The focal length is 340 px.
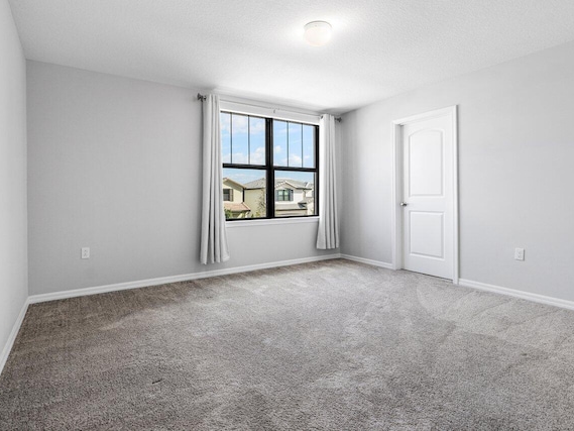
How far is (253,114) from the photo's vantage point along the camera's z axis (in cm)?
473

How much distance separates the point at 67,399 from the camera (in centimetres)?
167

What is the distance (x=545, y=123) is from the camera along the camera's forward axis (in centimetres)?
328

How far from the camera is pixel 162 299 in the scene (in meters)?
3.41

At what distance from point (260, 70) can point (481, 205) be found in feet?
9.22

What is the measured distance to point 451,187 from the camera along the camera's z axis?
4100 mm

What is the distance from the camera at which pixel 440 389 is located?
1791 mm

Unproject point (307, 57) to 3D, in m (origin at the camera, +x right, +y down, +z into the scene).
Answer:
(0.20, -1.56, 3.39)

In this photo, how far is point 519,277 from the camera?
11.4 feet

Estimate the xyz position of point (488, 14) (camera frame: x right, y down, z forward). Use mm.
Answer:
(1536, -1531, 2661)

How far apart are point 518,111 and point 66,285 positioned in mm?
4887

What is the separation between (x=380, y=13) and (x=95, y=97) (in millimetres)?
2950

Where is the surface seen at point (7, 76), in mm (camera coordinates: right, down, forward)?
(-1989, -990, 2383)

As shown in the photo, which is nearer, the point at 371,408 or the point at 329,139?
the point at 371,408

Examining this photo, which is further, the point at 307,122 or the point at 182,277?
the point at 307,122

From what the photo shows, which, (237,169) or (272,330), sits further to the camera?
(237,169)

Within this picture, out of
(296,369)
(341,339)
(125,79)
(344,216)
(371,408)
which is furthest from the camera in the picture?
(344,216)

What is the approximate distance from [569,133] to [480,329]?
1975mm

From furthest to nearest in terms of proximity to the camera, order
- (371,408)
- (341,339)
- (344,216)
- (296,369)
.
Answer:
(344,216) > (341,339) > (296,369) > (371,408)

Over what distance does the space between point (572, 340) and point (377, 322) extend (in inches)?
51.2

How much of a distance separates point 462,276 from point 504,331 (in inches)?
56.1

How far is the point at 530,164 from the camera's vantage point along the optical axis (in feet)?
11.1

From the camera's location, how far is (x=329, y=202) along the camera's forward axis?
541cm
